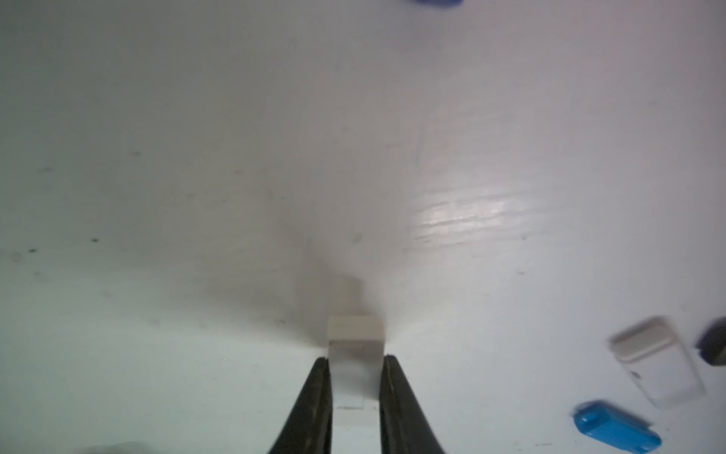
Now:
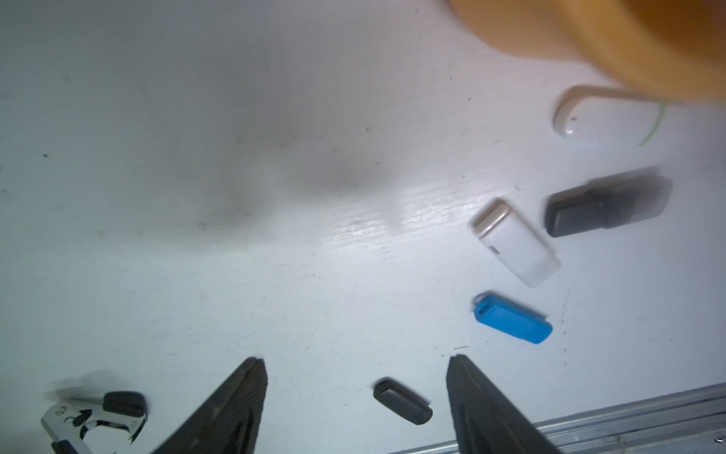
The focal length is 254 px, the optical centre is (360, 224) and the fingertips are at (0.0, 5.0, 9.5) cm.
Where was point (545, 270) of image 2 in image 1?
[685, 397]
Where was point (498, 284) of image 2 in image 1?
[614, 395]
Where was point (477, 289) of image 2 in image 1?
[586, 397]
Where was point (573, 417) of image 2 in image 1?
out of view
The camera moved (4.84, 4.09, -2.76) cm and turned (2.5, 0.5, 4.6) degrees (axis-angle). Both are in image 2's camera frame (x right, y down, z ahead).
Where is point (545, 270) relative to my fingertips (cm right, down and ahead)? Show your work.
Same point in image 1: (685, 397)
Lens distortion: small
Without the rotation = (685, 397) rotated by (-2.5, -0.5, -4.6) degrees = (702, 384)
Disparity in x = 702 - 545 = 157 px
Pixels from centre = 702 - 360 = 342 px
Depth = (focal length * move right - pixels from centre * move ahead) / disparity = (254 * 4.84 - 342 * (-2.76)) / 157 = (1229.36 - (-943.92)) / 157 = 2173.28 / 157 = 13.8 cm
Right of the camera = (x - centre x) * depth / focal length = (545 - 360) * 13.8 / 254 = 10.1 cm
Down from the camera = (y - centre y) * depth / focal length = (270 - 224) * 13.8 / 254 = 2.5 cm
Offset = (right, down, depth) - fingertips = (10.1, 2.5, 13.8) - (0.0, 5.0, 9.5) = (10.1, -2.5, 4.3) cm
Between the fingers? no
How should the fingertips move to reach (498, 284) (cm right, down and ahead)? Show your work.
Same point in image 1: (614, 395)
Lens distortion: small
Without the rotation = (614, 395) rotated by (-2.5, -0.5, -4.6) degrees = (630, 388)
Disparity in x = 630 - 498 = 132 px
Pixels from centre = 630 - 360 = 270 px
Depth = (focal length * move right - pixels from centre * move ahead) / disparity = (254 * 4.84 - 270 * (-2.76)) / 132 = (1229.36 - (-745.2)) / 132 = 1974.56 / 132 = 15.0 cm
Right of the camera: about 8.2 cm
Down from the camera: about 3.3 cm
Offset = (right, down, depth) - fingertips = (8.2, 3.3, 15.0) - (0.0, 5.0, 9.5) = (8.2, -1.7, 5.5) cm
Between the fingers? no
